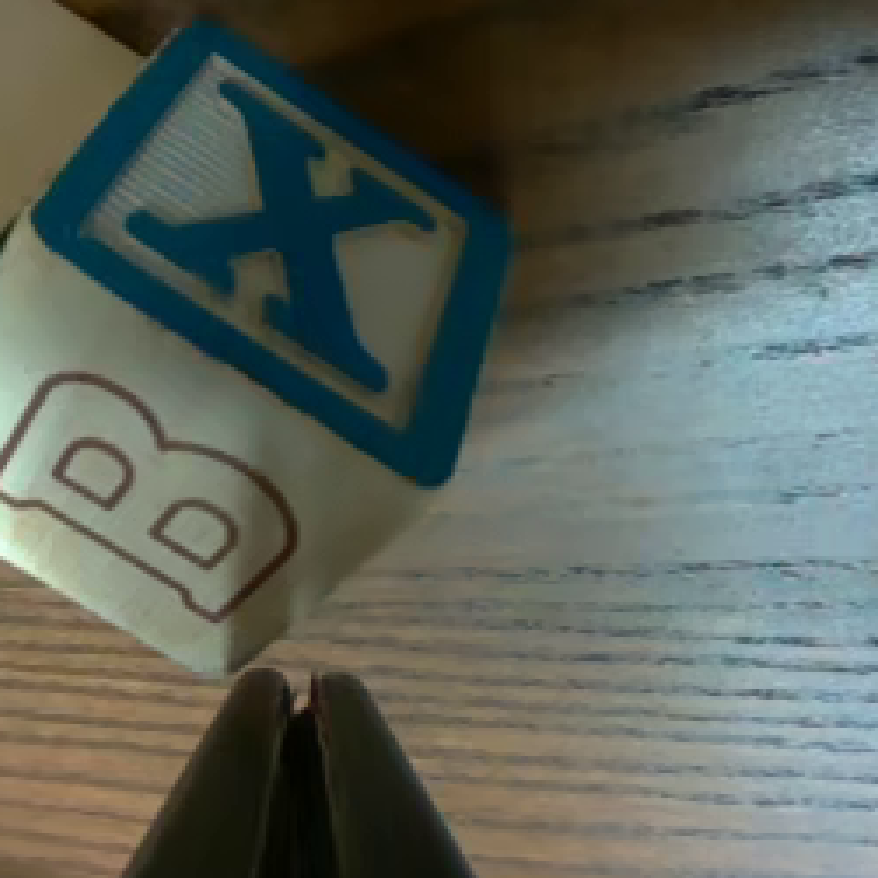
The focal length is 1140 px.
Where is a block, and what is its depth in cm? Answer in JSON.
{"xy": [190, 428], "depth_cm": 7.1}
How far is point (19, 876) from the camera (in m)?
0.207
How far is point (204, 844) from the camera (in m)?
0.064
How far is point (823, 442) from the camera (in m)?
0.095
